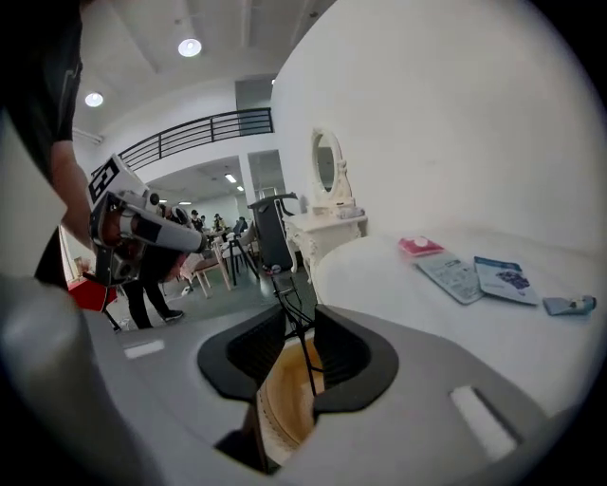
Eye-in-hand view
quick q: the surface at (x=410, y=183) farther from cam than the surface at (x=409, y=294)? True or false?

True

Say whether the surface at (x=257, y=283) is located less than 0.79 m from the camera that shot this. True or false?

False

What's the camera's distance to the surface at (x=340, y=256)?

About 0.377 m

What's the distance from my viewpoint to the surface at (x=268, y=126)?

About 3.035 m

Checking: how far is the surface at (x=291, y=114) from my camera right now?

About 1.663 m

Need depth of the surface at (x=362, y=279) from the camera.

About 0.256 m

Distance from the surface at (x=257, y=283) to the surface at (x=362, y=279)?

About 1.744 m

